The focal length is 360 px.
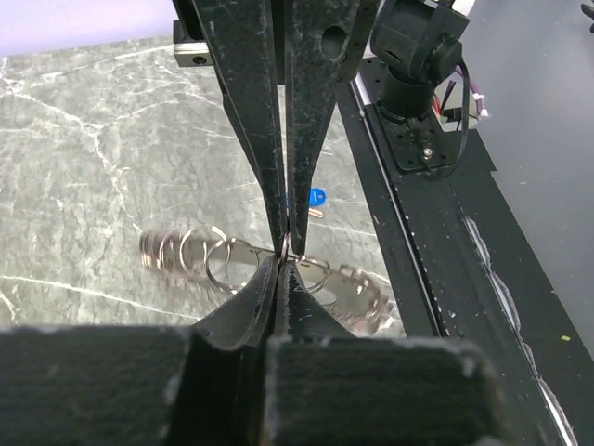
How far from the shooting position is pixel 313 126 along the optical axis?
115 millimetres

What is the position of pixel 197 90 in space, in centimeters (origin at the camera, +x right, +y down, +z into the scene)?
(-13.8, -18.9, 50.8)

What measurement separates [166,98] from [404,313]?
0.42 metres

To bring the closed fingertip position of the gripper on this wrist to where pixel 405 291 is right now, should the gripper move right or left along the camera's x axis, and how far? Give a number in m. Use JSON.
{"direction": "right", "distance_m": 0.115}

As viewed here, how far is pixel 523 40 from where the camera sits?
0.53 meters

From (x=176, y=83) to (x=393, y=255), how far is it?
38.4 centimetres

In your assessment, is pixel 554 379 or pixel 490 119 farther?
pixel 490 119

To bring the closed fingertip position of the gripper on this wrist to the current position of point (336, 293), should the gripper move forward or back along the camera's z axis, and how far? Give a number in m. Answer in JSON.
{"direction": "forward", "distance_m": 0.208}

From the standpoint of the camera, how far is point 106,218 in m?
0.41

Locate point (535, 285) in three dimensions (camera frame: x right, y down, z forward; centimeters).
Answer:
(23.6, 5.9, 35.3)

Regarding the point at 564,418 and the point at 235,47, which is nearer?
the point at 235,47

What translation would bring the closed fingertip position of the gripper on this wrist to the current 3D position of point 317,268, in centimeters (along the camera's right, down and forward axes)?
(2.8, 2.6, 22.1)

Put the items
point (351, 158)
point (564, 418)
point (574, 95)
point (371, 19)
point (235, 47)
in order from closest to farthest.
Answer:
point (235, 47) → point (371, 19) → point (564, 418) → point (351, 158) → point (574, 95)

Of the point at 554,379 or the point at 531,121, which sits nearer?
the point at 554,379

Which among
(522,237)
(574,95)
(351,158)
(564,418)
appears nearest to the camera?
(564,418)

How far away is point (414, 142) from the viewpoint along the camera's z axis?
43.6 centimetres

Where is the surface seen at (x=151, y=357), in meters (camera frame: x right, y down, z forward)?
(-0.013, 0.012, 0.032)

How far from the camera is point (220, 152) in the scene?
453 mm

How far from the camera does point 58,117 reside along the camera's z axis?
49.4 centimetres

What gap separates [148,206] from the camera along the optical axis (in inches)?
16.50

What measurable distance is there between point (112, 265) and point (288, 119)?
0.34 metres

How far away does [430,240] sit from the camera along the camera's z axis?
1.261 feet

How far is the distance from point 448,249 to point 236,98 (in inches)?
12.96

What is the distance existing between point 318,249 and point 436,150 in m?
0.19

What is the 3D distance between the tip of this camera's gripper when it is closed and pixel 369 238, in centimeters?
25.4

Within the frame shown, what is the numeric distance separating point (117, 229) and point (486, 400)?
0.43m

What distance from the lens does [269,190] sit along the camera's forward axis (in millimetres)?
125
